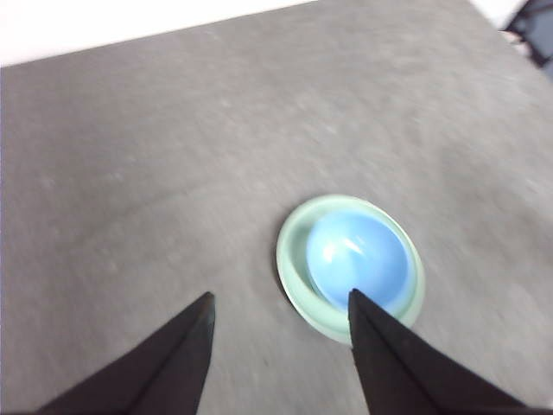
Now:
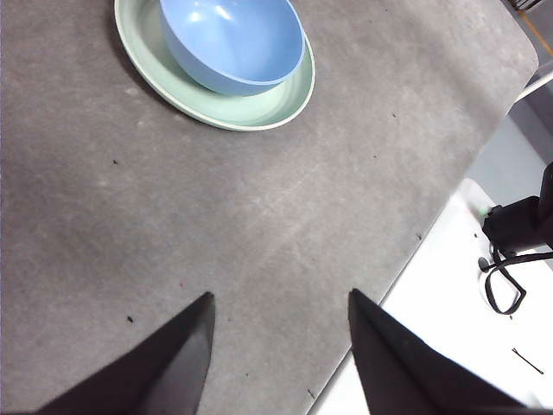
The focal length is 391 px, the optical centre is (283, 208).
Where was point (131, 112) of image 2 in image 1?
[279, 322]
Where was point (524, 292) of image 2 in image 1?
out of view
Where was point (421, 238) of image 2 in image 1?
out of view
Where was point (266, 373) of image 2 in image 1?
out of view
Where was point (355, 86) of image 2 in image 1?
[462, 289]
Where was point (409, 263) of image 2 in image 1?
out of view
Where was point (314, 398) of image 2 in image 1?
out of view
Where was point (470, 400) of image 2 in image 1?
on the gripper
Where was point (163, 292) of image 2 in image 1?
out of view
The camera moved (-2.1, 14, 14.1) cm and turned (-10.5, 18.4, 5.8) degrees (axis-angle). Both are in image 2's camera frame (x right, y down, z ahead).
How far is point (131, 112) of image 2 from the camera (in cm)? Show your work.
Match in image 1: (279, 322)
Lens distortion: small
Without the rotation = (279, 322) rotated by (10.5, -18.4, -5.8) degrees = (159, 257)
Shift in y = 257 − 112 = 145 px
Pixels from centre = 257 − 208 = 49 px
Depth = (focal length × move down − pixels from centre × move ahead) ÷ shift = (391 × 14 − 49 × 14.1) ÷ 145 = (5474 − 690.9) ÷ 145 = 4783.1 ÷ 145 = 33.0 cm
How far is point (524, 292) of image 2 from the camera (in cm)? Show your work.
Match in image 1: out of view, so can't triangulate
Depth by eye ≈ 51.4 cm
